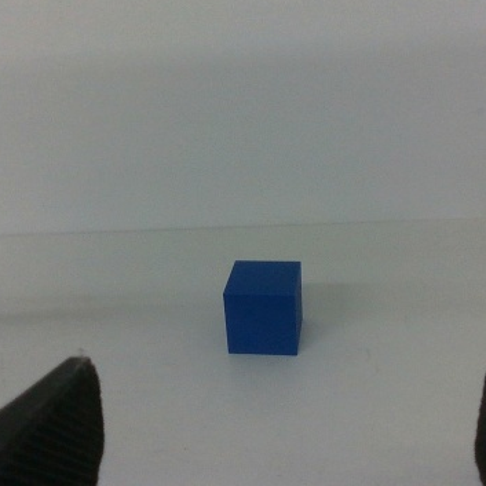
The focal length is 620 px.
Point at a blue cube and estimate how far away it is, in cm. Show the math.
Location: (263, 306)
Edge pixels: (262, 260), (262, 354)
Size in the image = 354 − 260 = 94 px
True size ≈ 6.8 cm
Distance from the camera = focal length × true size / size in the image = 620 × 6.8 / 94 = 44.9 cm
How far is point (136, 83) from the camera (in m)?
0.597
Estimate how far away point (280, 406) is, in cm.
39.5
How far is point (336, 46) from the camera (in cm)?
57.5
